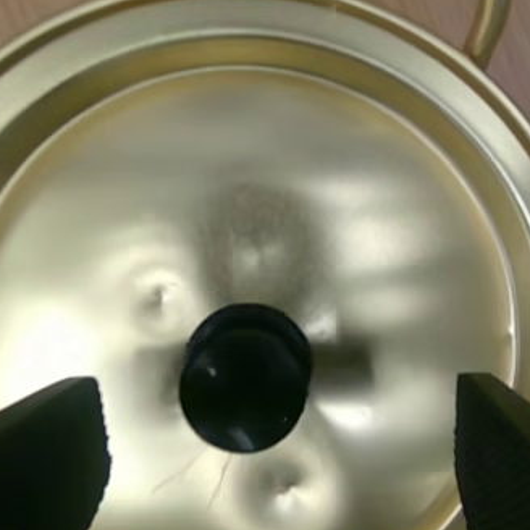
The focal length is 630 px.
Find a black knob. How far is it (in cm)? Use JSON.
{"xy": [244, 383], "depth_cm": 12.2}
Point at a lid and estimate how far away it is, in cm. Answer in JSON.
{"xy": [256, 165], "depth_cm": 14.8}
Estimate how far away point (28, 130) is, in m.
0.139
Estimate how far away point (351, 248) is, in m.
0.151
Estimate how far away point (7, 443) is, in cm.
8.8
